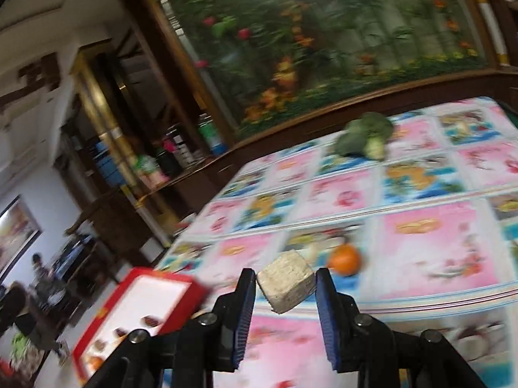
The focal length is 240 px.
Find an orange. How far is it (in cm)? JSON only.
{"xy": [344, 261], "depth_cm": 22.9}
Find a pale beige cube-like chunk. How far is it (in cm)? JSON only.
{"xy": [287, 281], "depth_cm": 11.3}
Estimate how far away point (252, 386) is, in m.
0.176
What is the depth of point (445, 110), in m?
0.408
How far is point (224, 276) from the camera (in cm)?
34.6
